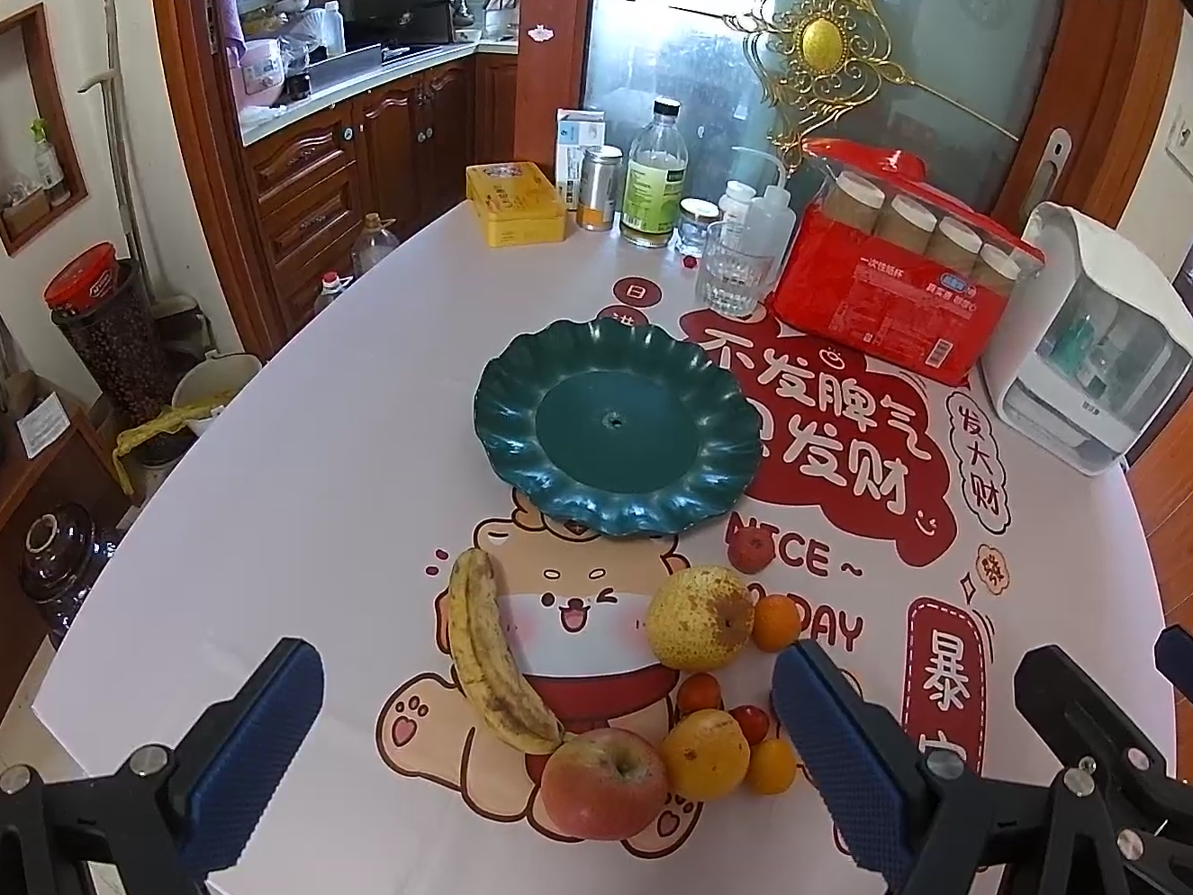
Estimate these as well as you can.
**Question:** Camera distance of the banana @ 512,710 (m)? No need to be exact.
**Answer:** 0.30 meters

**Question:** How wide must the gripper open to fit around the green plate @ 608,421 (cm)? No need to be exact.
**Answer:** 24 centimeters

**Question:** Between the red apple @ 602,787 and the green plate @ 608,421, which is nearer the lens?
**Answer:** the red apple

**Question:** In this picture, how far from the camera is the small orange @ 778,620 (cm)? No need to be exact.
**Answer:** 34 centimeters

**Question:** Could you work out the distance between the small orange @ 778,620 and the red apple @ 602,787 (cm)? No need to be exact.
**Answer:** 17 centimeters

